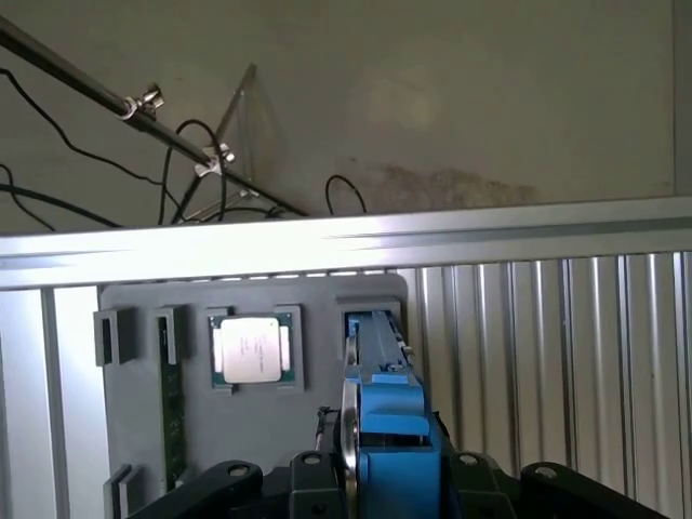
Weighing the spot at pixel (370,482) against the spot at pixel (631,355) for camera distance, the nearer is the spot at pixel (370,482).
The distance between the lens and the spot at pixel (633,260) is 29.5cm.
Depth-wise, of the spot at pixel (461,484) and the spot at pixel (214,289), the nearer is the spot at pixel (461,484).
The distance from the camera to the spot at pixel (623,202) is 29.3cm.
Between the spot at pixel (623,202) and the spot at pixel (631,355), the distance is 10.7cm.
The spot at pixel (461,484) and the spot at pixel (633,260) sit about 27.7cm from each other.
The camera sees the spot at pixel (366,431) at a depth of 10.3cm.
